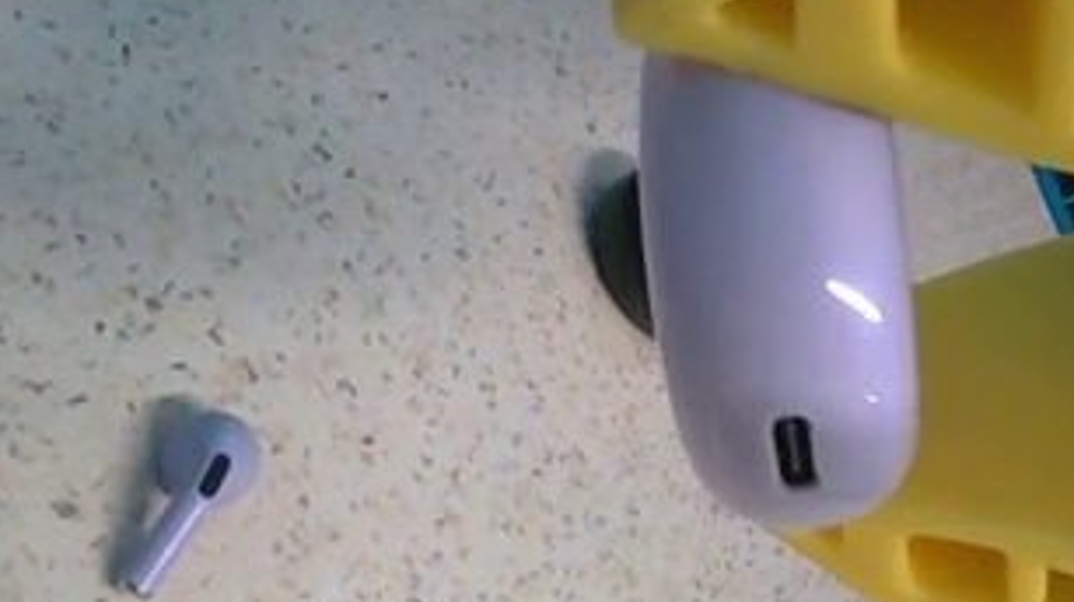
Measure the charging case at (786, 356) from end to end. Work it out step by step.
True span ≈ 3.6 cm
Endpoints: (757, 81), (804, 527)
Span in pixels = √((804 - 757)² + (527 - 81)²) = 448 px
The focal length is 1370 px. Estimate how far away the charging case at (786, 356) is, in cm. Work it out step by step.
Depth = focal length · true span / span in pixels = 1370 · 3.6 / 448 = 11.0 cm
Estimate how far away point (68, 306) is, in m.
0.217
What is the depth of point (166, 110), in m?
0.252
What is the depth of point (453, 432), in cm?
27.7
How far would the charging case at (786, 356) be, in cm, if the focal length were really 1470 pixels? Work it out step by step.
Depth = focal length · true span / span in pixels = 1470 · 3.6 / 448 = 11.8 cm
